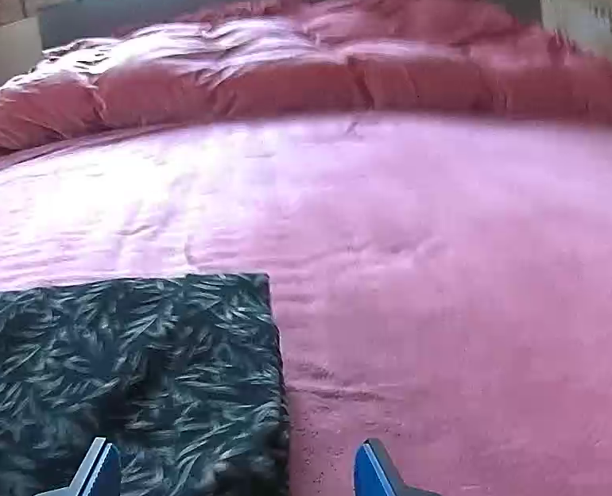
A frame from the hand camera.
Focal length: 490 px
> Tell me the distance from the viewpoint to the pants at x=48, y=417. Measure in centimetres. Just the number.
17.8
> Give me the direct distance from the pants at x=48, y=417 to the point at x=319, y=338. Measure in centimetres. Just the number.
16.6
> If I'm looking through this camera, how far away is the point at x=40, y=1 (centimetres)? Just the number.
150.0
> Give me the range from the camera to the point at x=510, y=384. Measure in centimetres. Just the number.
25.3
> In three-dimensional space, how far apart are the point at x=346, y=263 and the point at x=40, y=1 (centimetres)? Just the number.
178.7
> Which is the more faraway one, the point at x=382, y=352 or the point at x=450, y=240?
point at x=450, y=240
